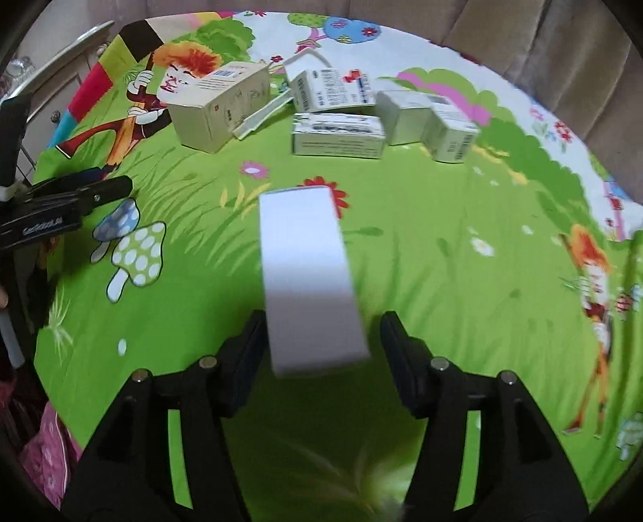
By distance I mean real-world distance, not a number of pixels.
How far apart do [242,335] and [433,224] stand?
0.144 m

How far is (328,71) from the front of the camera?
0.168 m

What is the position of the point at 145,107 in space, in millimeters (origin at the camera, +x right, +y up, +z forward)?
(-228, 183, 212)

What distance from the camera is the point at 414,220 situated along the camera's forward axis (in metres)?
0.166

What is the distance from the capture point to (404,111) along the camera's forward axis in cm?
17.3

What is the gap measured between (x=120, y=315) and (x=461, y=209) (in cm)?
26.2

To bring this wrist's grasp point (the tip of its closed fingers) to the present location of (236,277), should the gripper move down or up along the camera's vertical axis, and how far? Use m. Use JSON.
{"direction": "up", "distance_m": 0.021}

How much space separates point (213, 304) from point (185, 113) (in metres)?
0.157

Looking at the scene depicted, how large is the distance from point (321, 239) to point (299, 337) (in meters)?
0.043

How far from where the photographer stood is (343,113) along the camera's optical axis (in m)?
0.194

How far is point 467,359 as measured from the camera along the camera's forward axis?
0.120m

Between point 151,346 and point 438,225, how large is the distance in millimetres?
207

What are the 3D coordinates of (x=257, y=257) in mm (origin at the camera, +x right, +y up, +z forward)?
(-41, -4, 145)

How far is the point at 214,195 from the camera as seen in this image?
16.6 cm

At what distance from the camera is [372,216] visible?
165 millimetres

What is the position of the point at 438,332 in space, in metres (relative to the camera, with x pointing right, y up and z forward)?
(0.066, -0.048, 0.128)

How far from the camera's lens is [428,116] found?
18.5 cm

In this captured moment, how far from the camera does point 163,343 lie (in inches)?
4.47

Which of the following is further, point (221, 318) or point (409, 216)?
point (409, 216)

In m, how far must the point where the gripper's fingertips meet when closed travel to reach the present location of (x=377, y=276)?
0.040

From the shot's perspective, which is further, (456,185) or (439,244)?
(456,185)

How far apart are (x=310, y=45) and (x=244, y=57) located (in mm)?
108

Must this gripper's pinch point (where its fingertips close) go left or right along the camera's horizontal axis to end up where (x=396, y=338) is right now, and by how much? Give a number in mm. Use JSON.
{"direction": "right", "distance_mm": 28}

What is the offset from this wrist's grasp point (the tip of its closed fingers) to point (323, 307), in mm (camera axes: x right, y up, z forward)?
(-2, 14, -34)

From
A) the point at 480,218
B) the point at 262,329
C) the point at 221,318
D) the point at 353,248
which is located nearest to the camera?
the point at 262,329

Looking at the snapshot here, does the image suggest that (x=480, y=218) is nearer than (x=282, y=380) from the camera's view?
No

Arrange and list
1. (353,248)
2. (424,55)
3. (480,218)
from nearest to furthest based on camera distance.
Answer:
(353,248) → (480,218) → (424,55)
